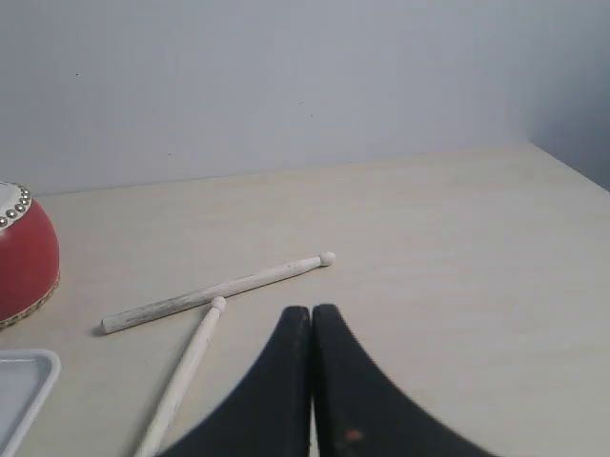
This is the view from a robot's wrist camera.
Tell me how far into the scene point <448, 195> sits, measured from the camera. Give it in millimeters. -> 615
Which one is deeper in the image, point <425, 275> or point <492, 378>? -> point <425, 275>
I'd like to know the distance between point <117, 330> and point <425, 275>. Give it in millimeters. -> 293
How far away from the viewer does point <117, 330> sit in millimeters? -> 422
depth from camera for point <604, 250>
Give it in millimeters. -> 487
